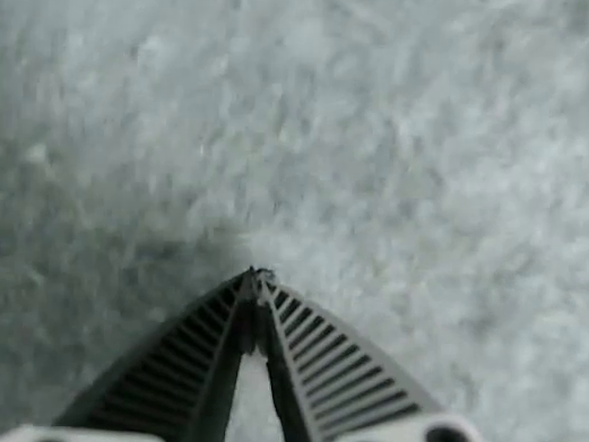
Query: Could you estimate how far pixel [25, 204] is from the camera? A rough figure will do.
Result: 0.14 m.
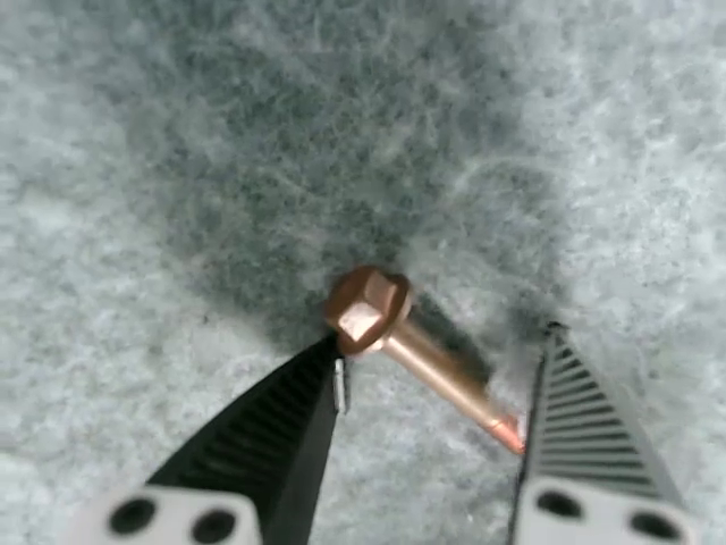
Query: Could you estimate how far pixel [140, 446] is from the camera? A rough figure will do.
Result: 0.12 m.
